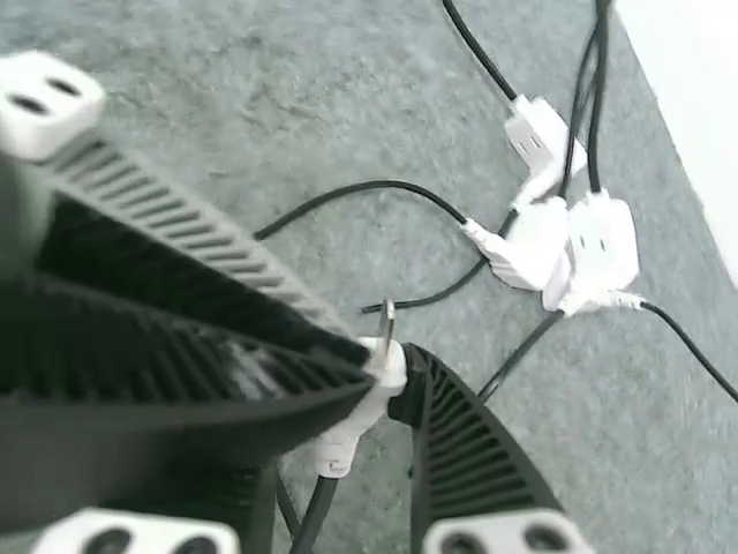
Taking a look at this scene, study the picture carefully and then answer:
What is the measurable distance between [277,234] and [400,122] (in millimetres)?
103

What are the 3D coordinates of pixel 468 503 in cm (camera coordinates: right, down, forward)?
(1.7, 3.7, 8.3)

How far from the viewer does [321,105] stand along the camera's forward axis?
0.932 ft

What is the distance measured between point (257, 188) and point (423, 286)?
0.105 metres

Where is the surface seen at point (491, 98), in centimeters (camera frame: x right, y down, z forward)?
(8.3, -11.1, 33.9)

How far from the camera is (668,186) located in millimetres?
406

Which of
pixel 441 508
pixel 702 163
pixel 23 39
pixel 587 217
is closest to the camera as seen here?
pixel 441 508

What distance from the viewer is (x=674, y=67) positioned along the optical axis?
401 mm

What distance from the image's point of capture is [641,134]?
40.1 centimetres

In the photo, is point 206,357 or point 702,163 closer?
point 206,357

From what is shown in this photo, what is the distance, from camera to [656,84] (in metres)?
0.414

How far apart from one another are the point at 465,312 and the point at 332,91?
14.5cm

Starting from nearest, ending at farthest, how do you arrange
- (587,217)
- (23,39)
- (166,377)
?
(166,377), (23,39), (587,217)

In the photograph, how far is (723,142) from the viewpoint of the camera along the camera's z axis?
39.5cm

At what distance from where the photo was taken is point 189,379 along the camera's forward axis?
0.207 ft

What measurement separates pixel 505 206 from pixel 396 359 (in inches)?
9.12

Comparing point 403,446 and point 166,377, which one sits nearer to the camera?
point 166,377

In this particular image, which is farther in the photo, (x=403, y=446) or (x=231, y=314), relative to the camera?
(x=403, y=446)

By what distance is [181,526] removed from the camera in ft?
0.240

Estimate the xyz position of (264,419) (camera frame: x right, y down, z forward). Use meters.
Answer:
(-0.013, 0.019, 0.067)

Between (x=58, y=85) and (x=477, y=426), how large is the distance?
94 millimetres

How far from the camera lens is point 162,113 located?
24.7 centimetres

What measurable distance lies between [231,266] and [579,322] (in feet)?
1.002
